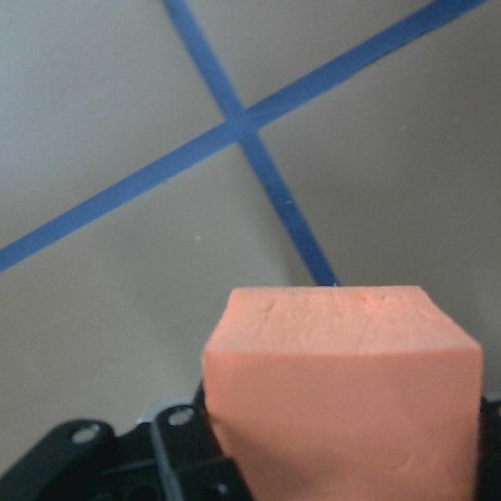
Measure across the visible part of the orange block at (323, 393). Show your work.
Real size ≈ 6.4 cm
Edge pixels: (206, 393), (480, 393)
Size in the image = 480 - 206 = 274 px
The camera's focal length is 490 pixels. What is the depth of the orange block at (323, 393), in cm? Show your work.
Distance = focal length * real size / size in the image = 490 * 6.4 / 274 = 11.4 cm
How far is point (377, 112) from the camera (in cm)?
20.3
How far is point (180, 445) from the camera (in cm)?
9.9
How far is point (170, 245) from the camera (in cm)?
22.6
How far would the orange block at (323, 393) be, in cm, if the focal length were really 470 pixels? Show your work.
Distance = focal length * real size / size in the image = 470 * 6.4 / 274 = 11.0 cm
